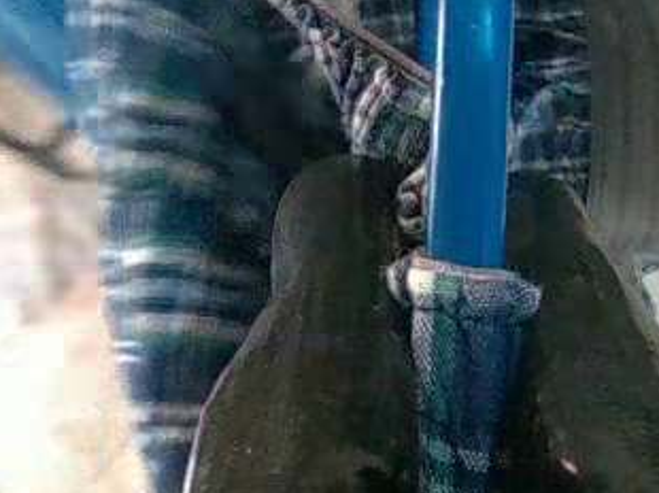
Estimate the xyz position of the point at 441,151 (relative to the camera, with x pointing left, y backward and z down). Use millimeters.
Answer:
(-9, -68, -8)

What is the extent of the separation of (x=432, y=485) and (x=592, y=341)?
1.6cm

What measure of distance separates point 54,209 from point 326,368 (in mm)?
1040

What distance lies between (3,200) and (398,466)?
1.111 meters

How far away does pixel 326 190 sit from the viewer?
0.077 m

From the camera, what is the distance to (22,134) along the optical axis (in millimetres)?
1116

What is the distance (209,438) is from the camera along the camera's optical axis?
0.062 meters

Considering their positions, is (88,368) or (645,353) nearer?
(645,353)

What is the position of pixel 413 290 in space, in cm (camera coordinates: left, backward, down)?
(-0.6, -6.4, 0.3)

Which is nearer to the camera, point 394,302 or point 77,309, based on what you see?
point 394,302

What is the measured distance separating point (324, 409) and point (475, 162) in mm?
23

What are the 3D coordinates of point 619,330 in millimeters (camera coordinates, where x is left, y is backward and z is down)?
(-21, -63, 6)

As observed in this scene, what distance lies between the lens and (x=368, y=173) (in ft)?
0.258

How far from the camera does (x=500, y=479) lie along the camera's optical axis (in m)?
0.065

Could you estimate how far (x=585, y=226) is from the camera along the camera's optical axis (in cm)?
7.4

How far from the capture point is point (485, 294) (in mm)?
64

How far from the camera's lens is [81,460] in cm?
91.9

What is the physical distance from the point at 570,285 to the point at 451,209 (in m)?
0.011

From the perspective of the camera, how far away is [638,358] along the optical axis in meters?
0.061
